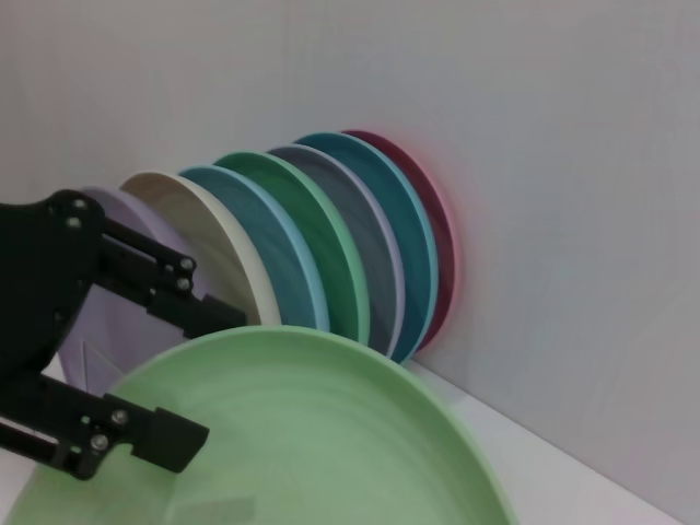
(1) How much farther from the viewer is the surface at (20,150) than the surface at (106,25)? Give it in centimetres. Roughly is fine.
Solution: Approx. 27 cm.
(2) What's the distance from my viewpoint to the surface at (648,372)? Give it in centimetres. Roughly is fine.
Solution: Approx. 42 cm.
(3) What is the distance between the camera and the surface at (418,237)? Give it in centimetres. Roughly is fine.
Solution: Approx. 46 cm.
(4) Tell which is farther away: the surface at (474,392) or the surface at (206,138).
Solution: The surface at (206,138).
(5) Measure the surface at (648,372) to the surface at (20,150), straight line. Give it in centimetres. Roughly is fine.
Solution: Approx. 89 cm.
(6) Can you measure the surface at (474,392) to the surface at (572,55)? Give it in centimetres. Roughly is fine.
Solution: Approx. 27 cm.
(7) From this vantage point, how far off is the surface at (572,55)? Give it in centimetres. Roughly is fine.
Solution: Approx. 39 cm.
